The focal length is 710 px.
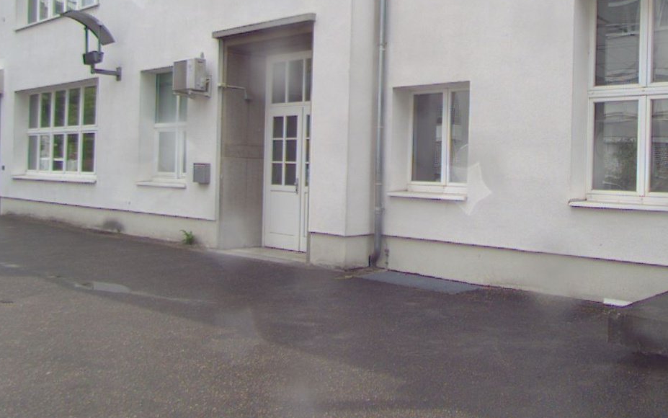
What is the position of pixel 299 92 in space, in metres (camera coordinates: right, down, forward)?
(-0.56, -1.86, 11.73)

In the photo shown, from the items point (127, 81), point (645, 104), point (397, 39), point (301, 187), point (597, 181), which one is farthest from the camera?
point (127, 81)

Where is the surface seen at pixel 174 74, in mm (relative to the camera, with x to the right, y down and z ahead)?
(-2681, -2192, 12106)

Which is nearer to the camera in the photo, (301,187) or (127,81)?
(301,187)

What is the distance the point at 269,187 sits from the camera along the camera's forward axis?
12.4 metres

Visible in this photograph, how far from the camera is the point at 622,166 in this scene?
374 inches

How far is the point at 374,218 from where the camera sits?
32.9 feet

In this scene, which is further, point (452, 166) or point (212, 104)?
point (212, 104)

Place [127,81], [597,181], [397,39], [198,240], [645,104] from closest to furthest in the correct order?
1. [645,104]
2. [597,181]
3. [397,39]
4. [198,240]
5. [127,81]

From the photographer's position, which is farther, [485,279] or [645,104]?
[485,279]

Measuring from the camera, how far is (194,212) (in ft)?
41.1

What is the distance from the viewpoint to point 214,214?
12188 millimetres

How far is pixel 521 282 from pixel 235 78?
6.14 meters

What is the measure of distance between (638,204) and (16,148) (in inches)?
643

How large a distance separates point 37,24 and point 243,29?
8.36 m

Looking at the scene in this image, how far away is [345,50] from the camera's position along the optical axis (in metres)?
9.74

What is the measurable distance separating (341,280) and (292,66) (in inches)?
190

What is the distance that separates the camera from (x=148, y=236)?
1325 cm

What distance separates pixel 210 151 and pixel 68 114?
1026 cm

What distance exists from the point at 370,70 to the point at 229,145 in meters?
3.22

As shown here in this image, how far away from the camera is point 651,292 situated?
6450 millimetres

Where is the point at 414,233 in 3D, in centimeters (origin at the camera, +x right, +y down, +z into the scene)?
(111, 31, 969)

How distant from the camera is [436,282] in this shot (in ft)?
30.2
